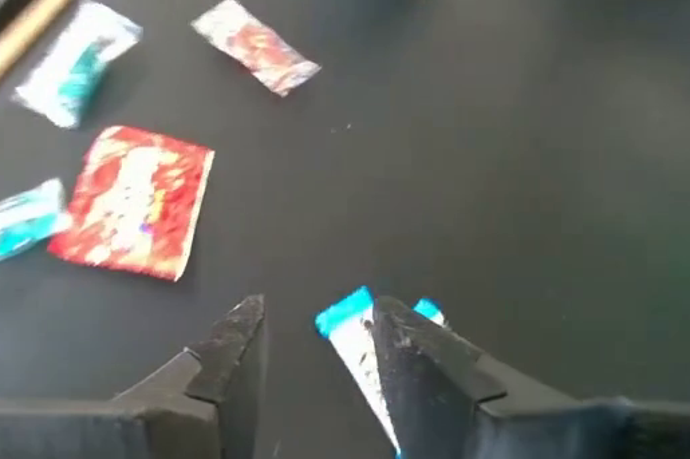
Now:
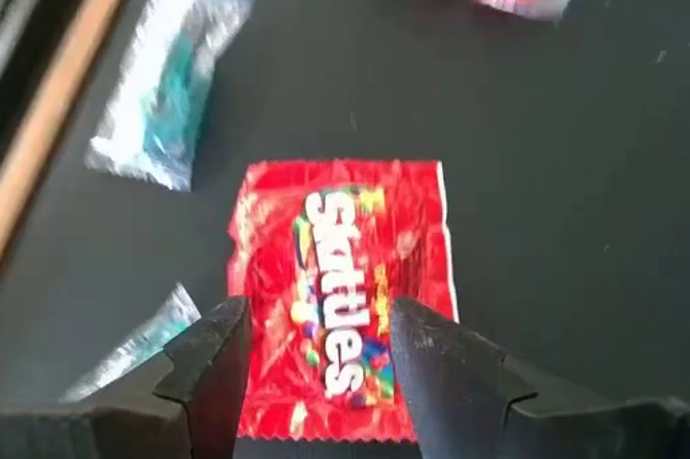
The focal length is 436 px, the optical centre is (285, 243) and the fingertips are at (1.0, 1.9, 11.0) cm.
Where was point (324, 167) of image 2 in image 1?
[151, 136]
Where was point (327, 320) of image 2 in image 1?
[122, 210]
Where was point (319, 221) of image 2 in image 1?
[137, 162]
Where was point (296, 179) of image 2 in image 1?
[133, 139]
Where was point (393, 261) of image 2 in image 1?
[168, 190]
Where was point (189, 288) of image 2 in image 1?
[57, 180]
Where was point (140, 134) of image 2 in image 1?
[50, 91]
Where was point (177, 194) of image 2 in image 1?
[63, 130]
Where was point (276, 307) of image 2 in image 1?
[97, 199]
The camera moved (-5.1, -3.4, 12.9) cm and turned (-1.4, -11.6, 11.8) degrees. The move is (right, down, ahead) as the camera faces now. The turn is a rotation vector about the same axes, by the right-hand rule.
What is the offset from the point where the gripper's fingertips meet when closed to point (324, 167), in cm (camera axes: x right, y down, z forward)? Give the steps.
Same point in image 1: (151, 136)
Lens distortion: small
With the camera's turn undone = (151, 136) rotated by (1.4, 11.6, -11.8) degrees = (223, 149)
Shift in x = 223 - 324 = -101 px
Pixels from centre = 223 - 285 = -62 px
Depth = (focal length · move right - pixels from centre · move ahead) / shift = (436 · (-5.1) - (-62) · 12.9) / (-101) = (-2223.6 - (-799.8)) / (-101) = -1423.8 / (-101) = 14.1 cm
Right of the camera = (x - centre x) · depth / focal length = (324 - 285) · 14.1 / 436 = 1.3 cm
Down from the camera = (y - centre y) · depth / focal length = (167 - 243) · 14.1 / 436 = -2.5 cm
Offset = (right, down, depth) - fingertips = (1.3, -2.5, 14.1) - (1.0, 1.9, 11.0) = (0.3, -4.4, 3.1) cm
Between the fingers? no
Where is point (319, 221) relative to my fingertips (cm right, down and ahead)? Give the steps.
Same point in image 1: (137, 162)
Lens distortion: small
With the camera's turn undone = (137, 162) rotated by (1.4, 11.6, -11.8) degrees = (216, 177)
Shift in x = 216 - 319 = -103 px
Pixels from centre = 216 - 285 = -69 px
Depth = (focal length · move right - pixels from centre · move ahead) / shift = (436 · (-5.1) - (-69) · 12.9) / (-103) = (-2223.6 - (-890.1)) / (-103) = -1333.5 / (-103) = 12.9 cm
Right of the camera = (x - centre x) · depth / focal length = (319 - 285) · 12.9 / 436 = 1.0 cm
Down from the camera = (y - centre y) · depth / focal length = (221 - 243) · 12.9 / 436 = -0.7 cm
Offset = (right, down, depth) - fingertips = (1.0, -0.7, 12.9) - (1.0, 1.9, 11.0) = (0.0, -2.6, 1.9) cm
Between the fingers? no
